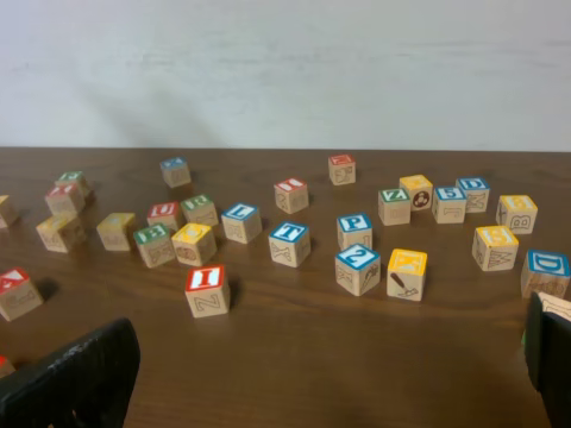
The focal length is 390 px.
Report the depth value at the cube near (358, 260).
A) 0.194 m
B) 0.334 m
B

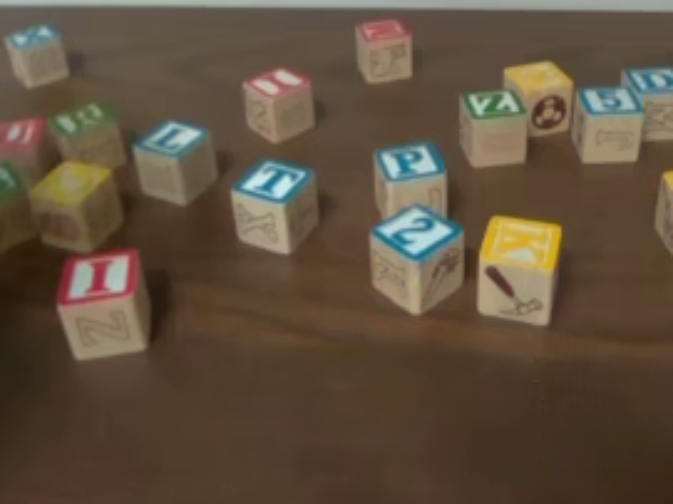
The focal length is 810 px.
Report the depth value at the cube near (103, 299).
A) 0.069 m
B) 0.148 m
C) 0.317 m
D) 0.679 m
C

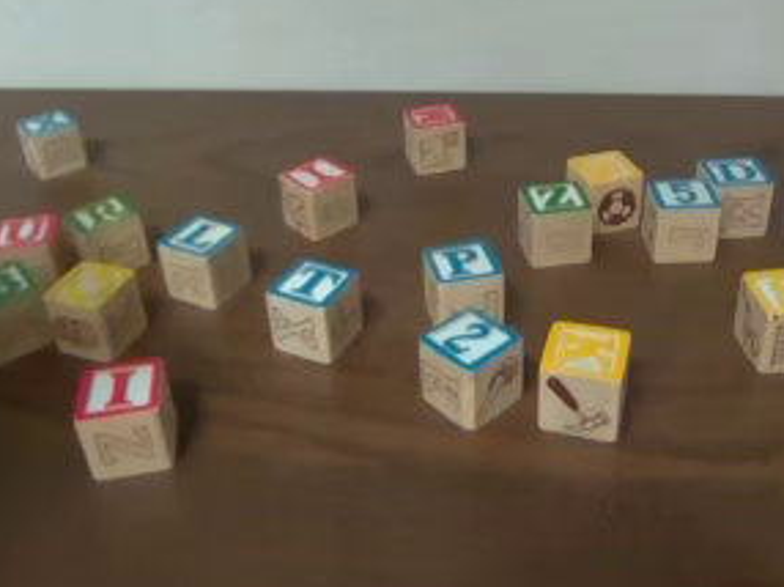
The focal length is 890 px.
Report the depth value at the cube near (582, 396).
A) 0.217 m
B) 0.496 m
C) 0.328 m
C

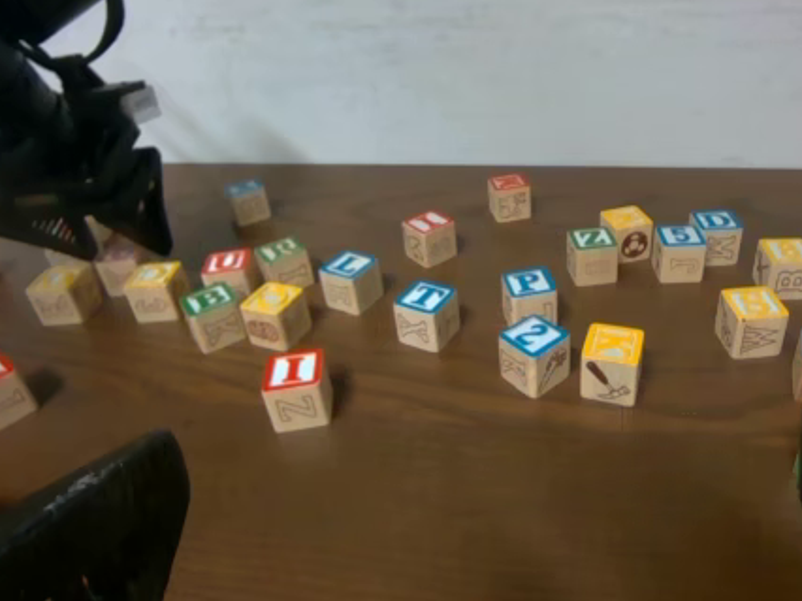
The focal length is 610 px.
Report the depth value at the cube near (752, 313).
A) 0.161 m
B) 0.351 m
B

